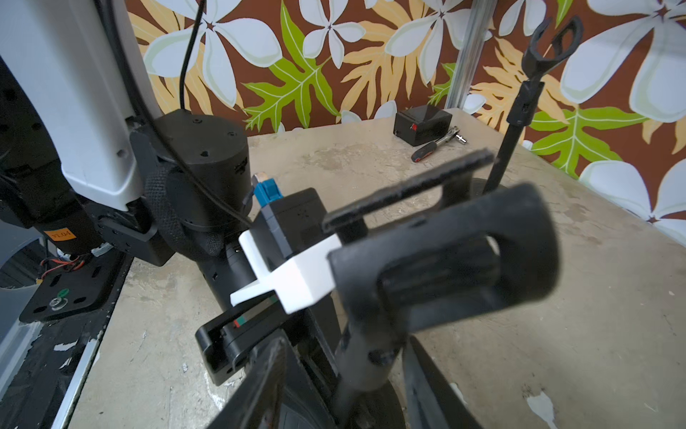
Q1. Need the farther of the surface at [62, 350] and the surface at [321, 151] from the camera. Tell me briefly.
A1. I'd go with the surface at [321, 151].

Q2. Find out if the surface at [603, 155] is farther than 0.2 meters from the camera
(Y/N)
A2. Y

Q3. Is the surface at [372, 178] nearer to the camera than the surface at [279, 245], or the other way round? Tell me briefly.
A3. The surface at [279, 245], I think.

